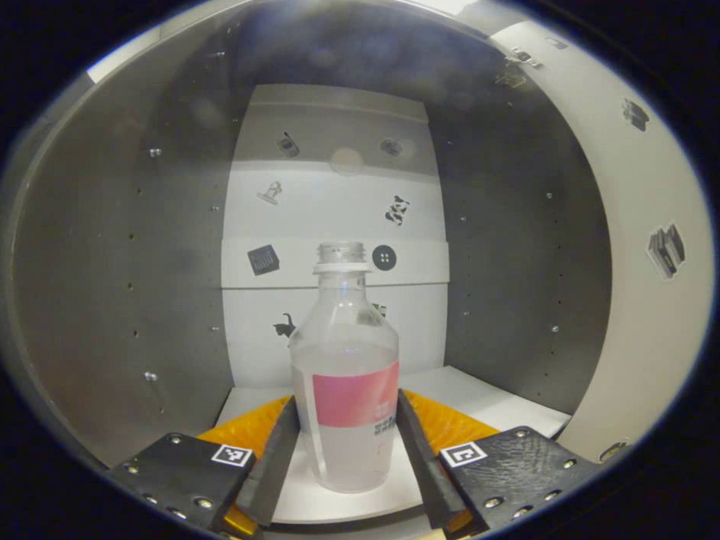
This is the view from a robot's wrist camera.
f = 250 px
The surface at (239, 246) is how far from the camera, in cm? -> 34.0 cm
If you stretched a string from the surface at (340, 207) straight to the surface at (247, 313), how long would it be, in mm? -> 243 mm
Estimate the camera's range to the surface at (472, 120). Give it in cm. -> 32.3 cm
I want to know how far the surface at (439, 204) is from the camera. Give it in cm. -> 44.7 cm
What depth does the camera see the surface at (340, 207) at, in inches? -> 15.5 in
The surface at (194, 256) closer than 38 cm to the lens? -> yep
